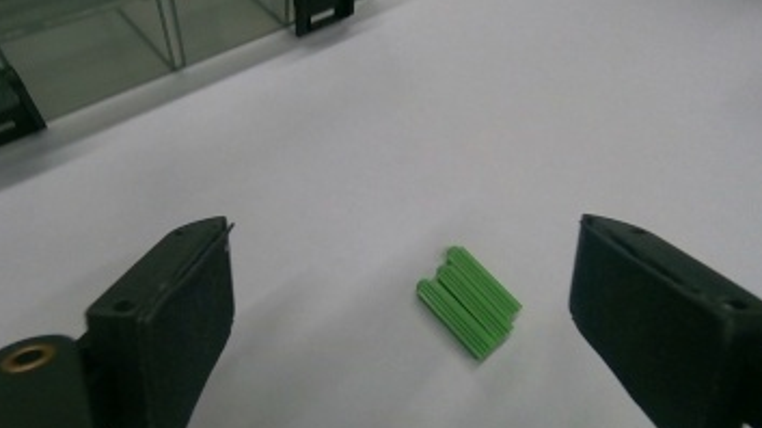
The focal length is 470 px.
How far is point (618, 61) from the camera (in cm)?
21.0
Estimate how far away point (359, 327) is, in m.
0.12
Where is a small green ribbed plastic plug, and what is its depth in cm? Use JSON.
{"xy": [469, 301], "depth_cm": 13.0}
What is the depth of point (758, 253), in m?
0.16
